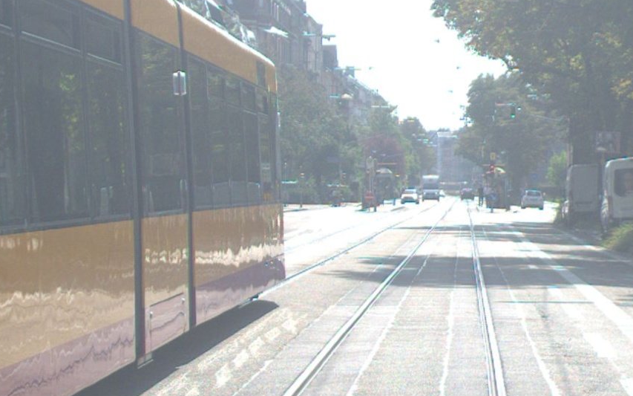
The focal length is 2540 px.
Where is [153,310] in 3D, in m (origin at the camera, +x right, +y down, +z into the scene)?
(-1.07, 0.74, 16.83)

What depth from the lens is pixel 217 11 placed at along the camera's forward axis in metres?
22.0

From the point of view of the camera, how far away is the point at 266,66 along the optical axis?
26112mm

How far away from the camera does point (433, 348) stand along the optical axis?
22.9 meters

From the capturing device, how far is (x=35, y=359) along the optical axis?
41.0ft

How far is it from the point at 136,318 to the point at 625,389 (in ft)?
14.5

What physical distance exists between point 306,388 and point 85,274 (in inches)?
187

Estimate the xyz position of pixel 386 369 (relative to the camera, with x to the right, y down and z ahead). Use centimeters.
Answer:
(55, 134, 2001)

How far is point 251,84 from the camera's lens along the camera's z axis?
24.9 meters

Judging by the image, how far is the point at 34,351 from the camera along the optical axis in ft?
41.0

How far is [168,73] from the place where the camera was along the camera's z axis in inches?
719

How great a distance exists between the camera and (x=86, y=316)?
1410cm

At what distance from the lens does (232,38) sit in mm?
22925

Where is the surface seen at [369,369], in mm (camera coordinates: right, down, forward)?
(419, 1343, 20041)
